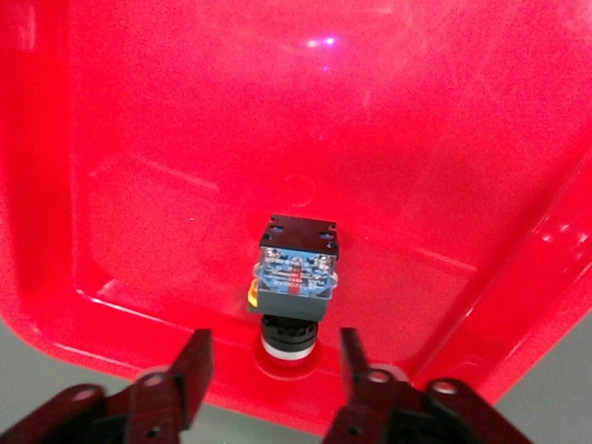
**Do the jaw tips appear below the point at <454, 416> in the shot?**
no

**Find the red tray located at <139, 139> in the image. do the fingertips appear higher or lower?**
lower

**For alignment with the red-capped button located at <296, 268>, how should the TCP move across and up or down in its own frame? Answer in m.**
right 0.009 / up 0.046

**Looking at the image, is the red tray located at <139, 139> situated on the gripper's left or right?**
left

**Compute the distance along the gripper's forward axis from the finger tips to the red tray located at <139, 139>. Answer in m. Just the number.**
0.007

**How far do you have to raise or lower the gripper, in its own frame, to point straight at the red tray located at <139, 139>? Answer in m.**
up 0.101

